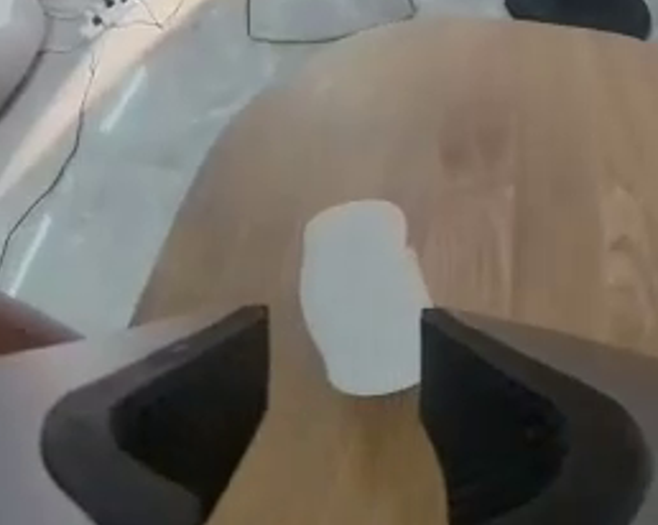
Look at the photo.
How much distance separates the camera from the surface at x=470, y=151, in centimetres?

The surface at x=470, y=151 sits 24.0 centimetres from the camera.

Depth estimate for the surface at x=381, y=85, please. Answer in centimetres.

Relative to the camera, the surface at x=381, y=85 sits at a depth of 26.7 centimetres.

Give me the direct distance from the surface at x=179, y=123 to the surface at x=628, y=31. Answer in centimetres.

The surface at x=179, y=123 and the surface at x=628, y=31 are 122.0 centimetres apart.

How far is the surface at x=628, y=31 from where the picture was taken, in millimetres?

The estimated depth of the surface at x=628, y=31 from the camera is 724 millimetres.

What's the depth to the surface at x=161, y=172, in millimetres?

The surface at x=161, y=172 sits 857 millimetres from the camera.

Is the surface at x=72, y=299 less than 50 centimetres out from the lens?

no

